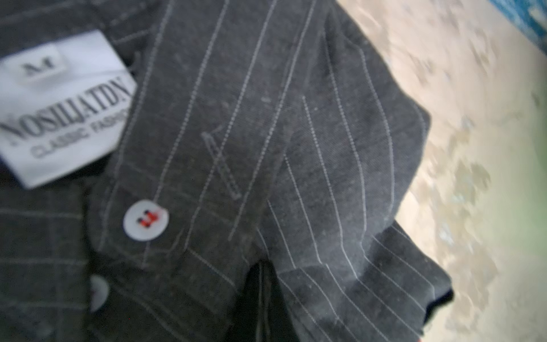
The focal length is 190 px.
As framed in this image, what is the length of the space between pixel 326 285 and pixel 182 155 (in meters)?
0.10

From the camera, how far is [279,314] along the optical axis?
0.06 metres

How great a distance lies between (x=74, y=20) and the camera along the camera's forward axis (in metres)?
0.07

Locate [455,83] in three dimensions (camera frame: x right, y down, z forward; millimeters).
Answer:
(175, -70, 173)

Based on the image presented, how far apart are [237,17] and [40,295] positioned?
113mm

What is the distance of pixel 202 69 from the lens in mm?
73

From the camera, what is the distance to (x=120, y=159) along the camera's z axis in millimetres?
70

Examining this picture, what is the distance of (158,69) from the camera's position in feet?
0.23

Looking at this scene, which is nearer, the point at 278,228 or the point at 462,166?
the point at 278,228

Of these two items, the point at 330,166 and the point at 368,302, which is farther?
the point at 368,302

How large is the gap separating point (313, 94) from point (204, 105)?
49mm

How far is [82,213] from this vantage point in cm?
6.8

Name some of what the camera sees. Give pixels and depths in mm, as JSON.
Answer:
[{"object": "dark charcoal pinstriped cloth shirt", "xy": [295, 177], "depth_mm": 92}, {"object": "white woven neck label", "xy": [63, 118], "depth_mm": 64}]

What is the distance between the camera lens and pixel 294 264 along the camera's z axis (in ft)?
0.32

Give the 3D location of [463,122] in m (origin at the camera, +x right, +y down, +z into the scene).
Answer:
(0.183, -0.036, 0.174)

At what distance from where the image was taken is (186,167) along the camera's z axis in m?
0.08

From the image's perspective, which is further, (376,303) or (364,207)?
(376,303)

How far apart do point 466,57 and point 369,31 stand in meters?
0.12
